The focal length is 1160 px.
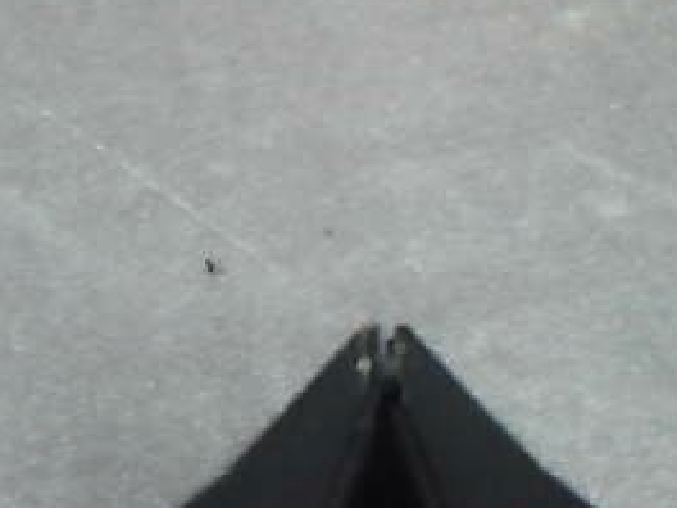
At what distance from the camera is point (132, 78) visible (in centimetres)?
32.2

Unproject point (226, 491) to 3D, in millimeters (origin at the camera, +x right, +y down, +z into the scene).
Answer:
(-9, 19, 96)

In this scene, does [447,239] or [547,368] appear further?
[447,239]

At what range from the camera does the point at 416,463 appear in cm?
10.0

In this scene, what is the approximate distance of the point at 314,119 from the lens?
305 mm

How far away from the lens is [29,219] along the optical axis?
28.5 centimetres

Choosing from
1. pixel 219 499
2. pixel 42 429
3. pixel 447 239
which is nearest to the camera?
pixel 219 499

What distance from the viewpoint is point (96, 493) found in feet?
0.752

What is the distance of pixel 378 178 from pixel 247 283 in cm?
4.5

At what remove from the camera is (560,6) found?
335mm

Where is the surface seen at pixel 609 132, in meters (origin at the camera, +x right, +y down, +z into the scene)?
(0.069, -0.031, 0.294)

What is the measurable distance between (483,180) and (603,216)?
0.031 m

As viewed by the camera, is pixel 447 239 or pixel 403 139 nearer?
pixel 447 239

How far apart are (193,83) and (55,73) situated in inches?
1.59

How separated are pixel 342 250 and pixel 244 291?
0.081 ft

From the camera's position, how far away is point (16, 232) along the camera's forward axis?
281 mm

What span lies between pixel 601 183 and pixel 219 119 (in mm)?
101

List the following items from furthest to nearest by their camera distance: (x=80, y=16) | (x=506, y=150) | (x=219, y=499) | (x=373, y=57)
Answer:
(x=80, y=16), (x=373, y=57), (x=506, y=150), (x=219, y=499)

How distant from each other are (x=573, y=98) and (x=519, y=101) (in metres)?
0.014

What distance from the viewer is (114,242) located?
27.7cm

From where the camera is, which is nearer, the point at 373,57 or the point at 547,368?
the point at 547,368

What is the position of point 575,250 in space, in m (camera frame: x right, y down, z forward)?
(0.054, -0.001, 0.265)

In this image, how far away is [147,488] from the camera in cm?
22.9
